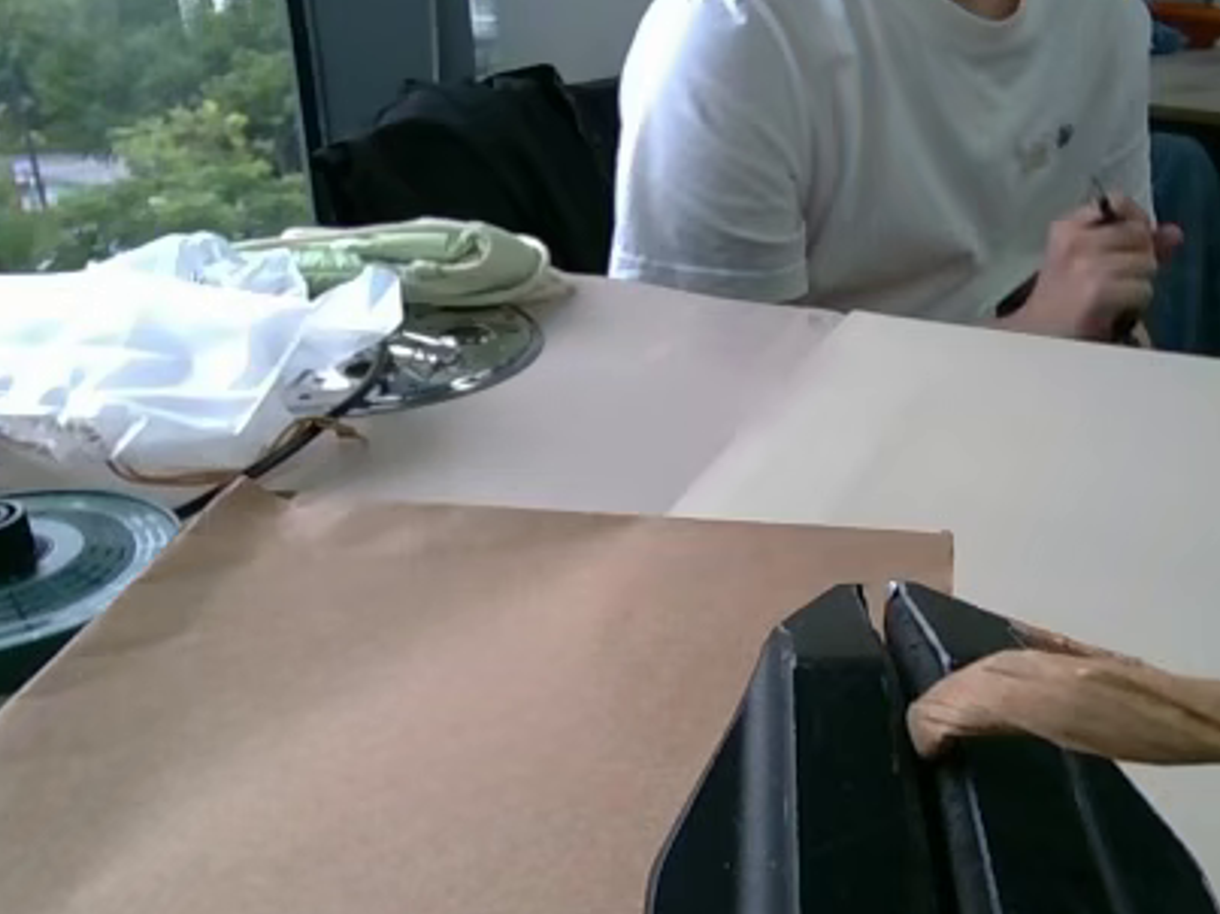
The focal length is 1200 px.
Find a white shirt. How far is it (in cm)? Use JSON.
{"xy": [879, 77], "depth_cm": 80.5}
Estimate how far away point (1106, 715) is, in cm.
6.6
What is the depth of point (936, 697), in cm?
7.0
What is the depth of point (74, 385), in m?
0.451
